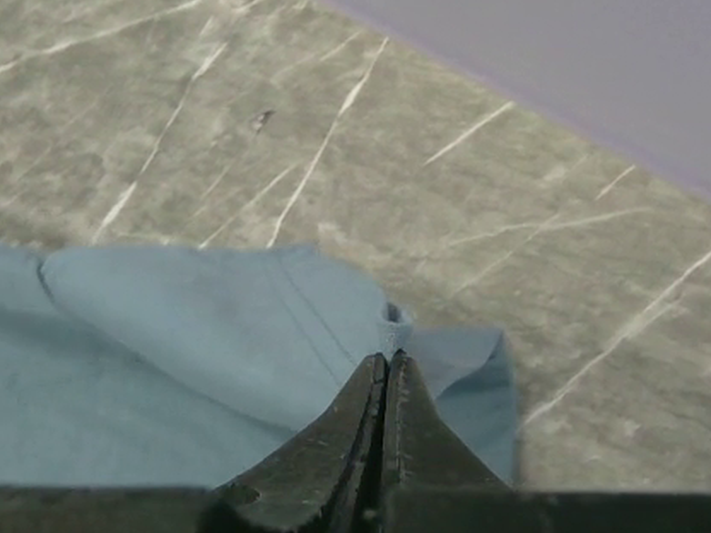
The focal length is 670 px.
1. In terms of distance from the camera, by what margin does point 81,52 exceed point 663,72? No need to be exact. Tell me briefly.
How much farther point 81,52 is than point 663,72 from the camera: 11 cm.
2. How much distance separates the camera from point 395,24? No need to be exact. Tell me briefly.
The depth of point 395,24 is 43 cm.
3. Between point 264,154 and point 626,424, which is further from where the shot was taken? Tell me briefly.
Of the pair point 626,424 and point 264,154, the one farther out is point 264,154.
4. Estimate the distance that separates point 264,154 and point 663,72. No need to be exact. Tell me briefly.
Taking depth into account, point 264,154 and point 663,72 are 23 cm apart.
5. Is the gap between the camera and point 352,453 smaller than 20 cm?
Yes.
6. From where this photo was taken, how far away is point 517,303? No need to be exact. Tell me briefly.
The z-distance from the camera to point 517,303 is 36 cm.
